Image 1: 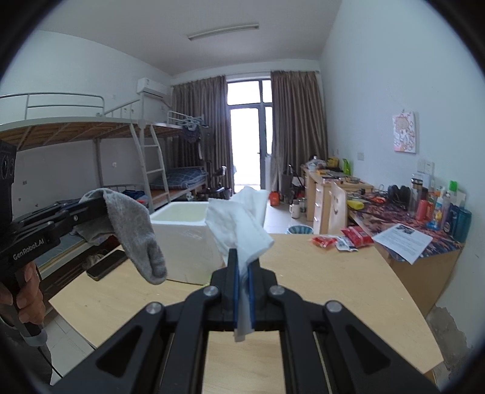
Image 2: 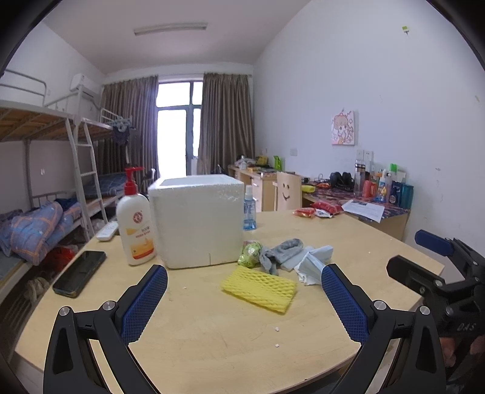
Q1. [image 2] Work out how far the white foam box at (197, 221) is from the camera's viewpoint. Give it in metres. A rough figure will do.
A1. 0.3 m

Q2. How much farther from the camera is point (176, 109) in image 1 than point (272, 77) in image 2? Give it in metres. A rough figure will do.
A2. 1.2 m

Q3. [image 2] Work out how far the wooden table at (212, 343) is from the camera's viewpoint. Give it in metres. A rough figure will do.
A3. 0.2 m

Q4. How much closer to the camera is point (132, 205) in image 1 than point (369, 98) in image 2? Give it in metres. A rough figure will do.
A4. 0.8 m

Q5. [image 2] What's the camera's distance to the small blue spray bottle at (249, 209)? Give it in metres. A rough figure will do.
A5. 0.5 m

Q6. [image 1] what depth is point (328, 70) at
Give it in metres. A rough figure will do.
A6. 2.4 m

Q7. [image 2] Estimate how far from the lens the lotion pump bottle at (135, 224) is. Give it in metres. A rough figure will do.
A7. 0.3 m

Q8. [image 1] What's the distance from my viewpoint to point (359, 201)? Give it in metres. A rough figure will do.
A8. 0.9 m

